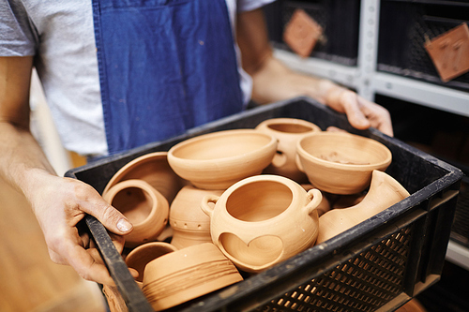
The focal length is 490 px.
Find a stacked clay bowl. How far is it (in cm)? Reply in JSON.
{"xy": [222, 157], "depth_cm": 79.0}
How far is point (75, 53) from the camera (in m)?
0.857
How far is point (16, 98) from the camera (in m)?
0.834
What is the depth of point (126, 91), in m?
0.900
